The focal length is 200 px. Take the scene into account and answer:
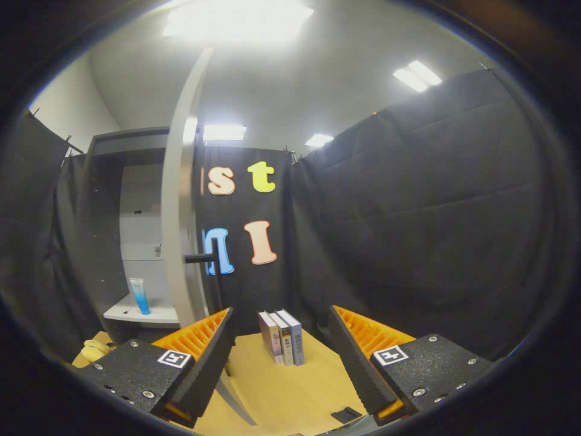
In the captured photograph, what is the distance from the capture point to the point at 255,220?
135.7cm

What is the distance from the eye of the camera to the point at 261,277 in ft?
4.074

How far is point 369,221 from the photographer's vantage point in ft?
2.997

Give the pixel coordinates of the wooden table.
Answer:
(281, 393)

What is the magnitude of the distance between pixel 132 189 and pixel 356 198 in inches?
42.24

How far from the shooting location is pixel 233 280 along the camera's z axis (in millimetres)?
1160

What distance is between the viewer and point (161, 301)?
533 mm

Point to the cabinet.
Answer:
[105, 182]

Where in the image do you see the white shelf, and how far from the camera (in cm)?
[155, 316], 40.5 cm

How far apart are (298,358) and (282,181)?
1.373 metres

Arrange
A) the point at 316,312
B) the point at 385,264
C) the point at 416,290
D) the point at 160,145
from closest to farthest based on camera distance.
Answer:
the point at 160,145 < the point at 416,290 < the point at 385,264 < the point at 316,312

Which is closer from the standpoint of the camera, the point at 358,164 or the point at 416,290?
the point at 416,290

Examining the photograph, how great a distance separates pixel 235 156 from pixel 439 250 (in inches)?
58.56

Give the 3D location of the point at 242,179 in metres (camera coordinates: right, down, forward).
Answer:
(-0.350, -0.330, 1.420)

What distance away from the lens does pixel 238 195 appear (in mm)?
1364

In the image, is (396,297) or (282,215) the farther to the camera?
(282,215)

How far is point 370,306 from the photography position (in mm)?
852

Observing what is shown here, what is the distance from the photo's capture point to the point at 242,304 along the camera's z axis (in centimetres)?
113.9

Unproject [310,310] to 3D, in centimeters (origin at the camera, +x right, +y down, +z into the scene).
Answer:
(14.1, 70.9, 119.5)

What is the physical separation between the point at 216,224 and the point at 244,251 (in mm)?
271
